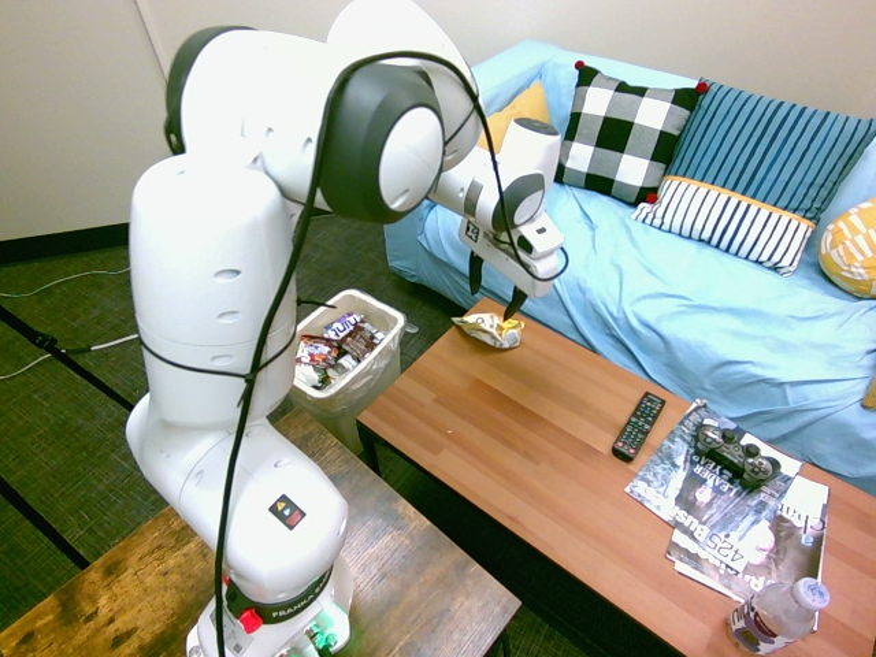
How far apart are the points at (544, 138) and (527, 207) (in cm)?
9.2
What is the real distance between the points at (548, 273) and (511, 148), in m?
0.207
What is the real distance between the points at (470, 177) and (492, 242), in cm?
19.8
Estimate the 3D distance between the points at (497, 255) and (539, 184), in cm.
18.7
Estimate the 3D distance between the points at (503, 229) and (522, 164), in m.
0.086
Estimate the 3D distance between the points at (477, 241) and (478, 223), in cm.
18.6
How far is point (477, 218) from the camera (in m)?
0.724
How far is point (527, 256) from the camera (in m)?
0.824
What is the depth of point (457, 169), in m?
0.715
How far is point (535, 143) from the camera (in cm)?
71.8
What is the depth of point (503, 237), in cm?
83.1
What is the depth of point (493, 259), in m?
0.905
